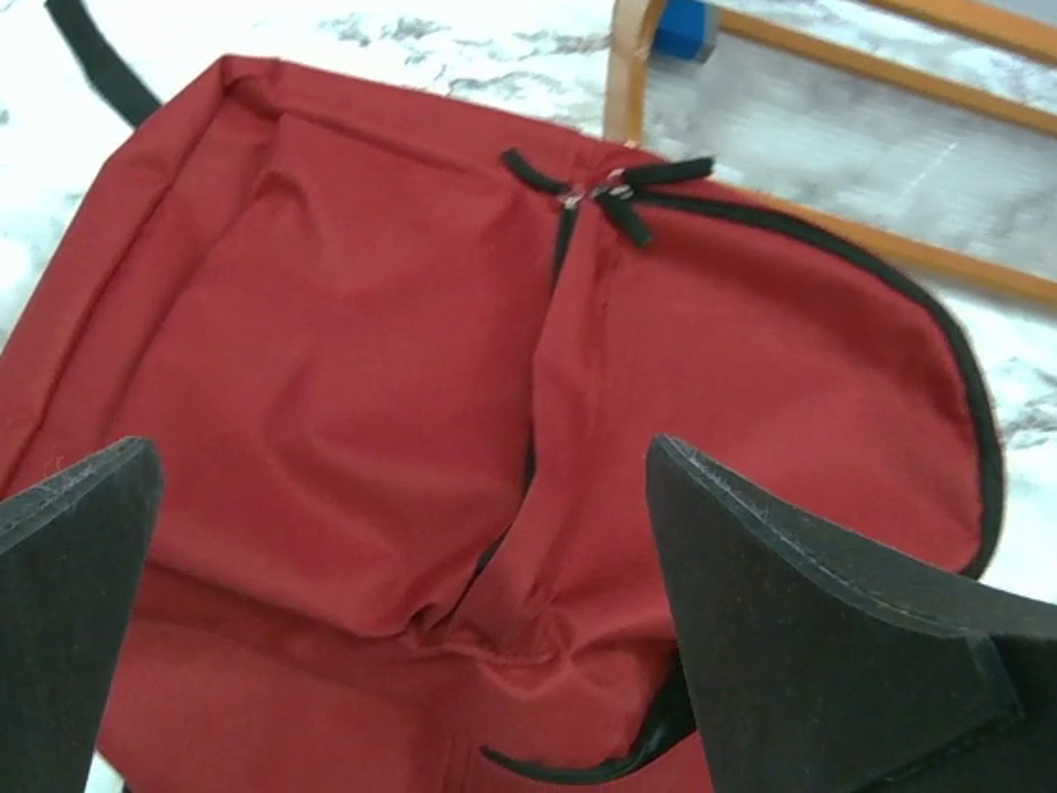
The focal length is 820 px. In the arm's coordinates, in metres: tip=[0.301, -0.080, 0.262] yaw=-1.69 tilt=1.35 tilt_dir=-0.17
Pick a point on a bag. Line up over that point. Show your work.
Bag: pixel (395, 295)
Going straight down, the gripper lands at: (326, 600)
Offset right in the image ≈ 0.026 m
Offset up in the image ≈ 0.142 m
Image right, in the arm's axes = (cos(yaw), sin(yaw)) = (cos(-1.69), sin(-1.69)) = (-0.119, -0.993)
Image up, in the arm's axes = (-sin(yaw), cos(yaw)) = (0.993, -0.119)
Move = offset right × image right + offset up × image up = 0.026 × (-0.119, -0.993) + 0.142 × (0.993, -0.119) = (0.138, -0.043) m
Target = tip + move = (0.301, -0.080) + (0.138, -0.043) = (0.439, -0.123) m
Length of the move = √(0.138² + (-0.043)²) = 0.145 m
Lined up before the move (within 0.02 m)? 0.145 ≥ 0.02, so no
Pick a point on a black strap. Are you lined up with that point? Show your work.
Black strap: pixel (113, 79)
Going straight down, the gripper lands at: (326, 600)
Offset right in the image ≈ -0.133 m
Offset up in the image ≈ 0.309 m
Image right, in the arm's axes = (cos(yaw), sin(yaw)) = (cos(-1.69), sin(-1.69)) = (-0.119, -0.993)
Image up, in the arm's axes = (-sin(yaw), cos(yaw)) = (0.993, -0.119)
Move = offset right × image right + offset up × image up = -0.133 × (-0.119, -0.993) + 0.309 × (0.993, -0.119) = (0.323, 0.095) m
Target = tip + move = (0.301, -0.080) + (0.323, 0.095) = (0.624, 0.015) m
Length of the move = √(0.323² + 0.095²) = 0.337 m
Lined up (within 0.02 m)? 0.337 ≥ 0.02, so no
